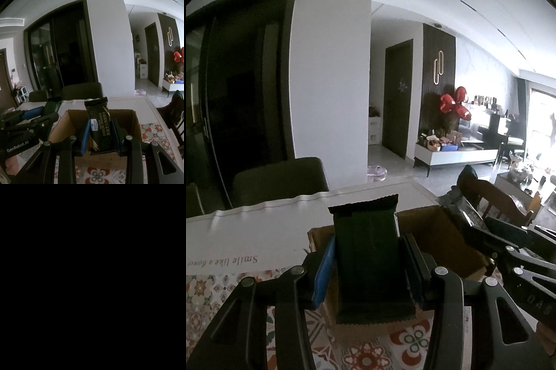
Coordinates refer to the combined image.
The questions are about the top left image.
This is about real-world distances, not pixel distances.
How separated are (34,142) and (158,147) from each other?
13.0cm

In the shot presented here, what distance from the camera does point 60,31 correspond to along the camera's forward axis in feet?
4.184

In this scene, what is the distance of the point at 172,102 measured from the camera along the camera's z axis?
15.86 inches

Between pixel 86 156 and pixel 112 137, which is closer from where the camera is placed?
pixel 112 137

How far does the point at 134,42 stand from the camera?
3320 mm

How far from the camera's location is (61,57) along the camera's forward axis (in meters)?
1.499

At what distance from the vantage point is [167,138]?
219mm

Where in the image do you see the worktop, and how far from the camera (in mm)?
(149, 105), 462 mm

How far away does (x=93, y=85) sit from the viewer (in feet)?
2.320

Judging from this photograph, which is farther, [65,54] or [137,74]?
[137,74]

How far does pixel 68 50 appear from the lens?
1.436 m

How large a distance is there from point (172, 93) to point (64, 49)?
2706 mm

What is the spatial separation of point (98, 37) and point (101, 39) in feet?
0.198

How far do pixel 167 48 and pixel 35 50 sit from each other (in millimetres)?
3172

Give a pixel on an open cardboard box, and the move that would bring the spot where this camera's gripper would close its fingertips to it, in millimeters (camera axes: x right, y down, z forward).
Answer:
[136,127], offset (102, 49, 69)

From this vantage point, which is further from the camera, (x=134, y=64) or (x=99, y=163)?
(x=134, y=64)

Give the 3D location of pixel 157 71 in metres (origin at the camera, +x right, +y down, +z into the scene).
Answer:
(2.005, -0.670, 2.089)

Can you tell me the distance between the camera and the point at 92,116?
12.4 centimetres

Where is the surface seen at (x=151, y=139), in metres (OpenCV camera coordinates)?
(0.239, 0.192, 0.255)
